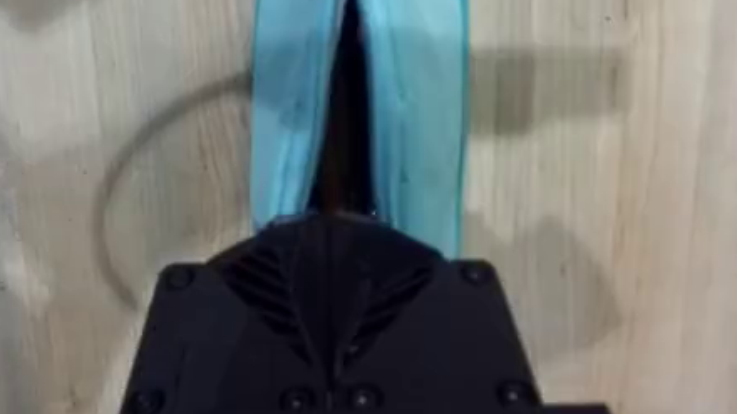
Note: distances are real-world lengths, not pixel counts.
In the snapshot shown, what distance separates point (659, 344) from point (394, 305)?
21.1 cm

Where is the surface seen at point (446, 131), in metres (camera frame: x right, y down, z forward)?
(0.027, -0.026, 0.214)

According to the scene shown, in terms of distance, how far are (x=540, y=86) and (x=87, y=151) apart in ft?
0.69

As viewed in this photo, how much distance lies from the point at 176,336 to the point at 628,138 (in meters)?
0.23

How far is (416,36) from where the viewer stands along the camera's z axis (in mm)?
200

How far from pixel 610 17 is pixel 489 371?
20.1 centimetres

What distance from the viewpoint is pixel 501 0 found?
10.60 inches

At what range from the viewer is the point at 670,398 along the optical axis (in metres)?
0.31

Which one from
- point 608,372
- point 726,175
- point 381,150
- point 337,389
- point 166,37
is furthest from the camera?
point 608,372

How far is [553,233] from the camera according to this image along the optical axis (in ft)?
0.96

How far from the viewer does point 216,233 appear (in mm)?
291

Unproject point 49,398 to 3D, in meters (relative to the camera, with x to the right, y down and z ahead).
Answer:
(-0.165, 0.099, 0.309)

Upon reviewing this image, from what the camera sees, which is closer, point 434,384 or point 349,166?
point 434,384

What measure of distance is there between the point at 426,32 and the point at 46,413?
27.2 cm

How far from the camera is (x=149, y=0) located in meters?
0.27

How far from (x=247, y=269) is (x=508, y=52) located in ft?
0.56

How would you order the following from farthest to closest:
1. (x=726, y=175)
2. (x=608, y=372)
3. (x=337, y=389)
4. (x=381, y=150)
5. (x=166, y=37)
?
(x=608, y=372), (x=726, y=175), (x=166, y=37), (x=381, y=150), (x=337, y=389)

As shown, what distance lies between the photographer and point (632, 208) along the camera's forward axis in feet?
0.96

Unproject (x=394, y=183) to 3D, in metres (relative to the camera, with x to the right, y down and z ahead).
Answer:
(0.008, -0.008, 0.200)

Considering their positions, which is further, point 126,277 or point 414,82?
point 126,277

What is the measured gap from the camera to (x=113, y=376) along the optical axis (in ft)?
1.01

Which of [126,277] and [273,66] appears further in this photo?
[126,277]

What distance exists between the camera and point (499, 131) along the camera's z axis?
0.28 meters
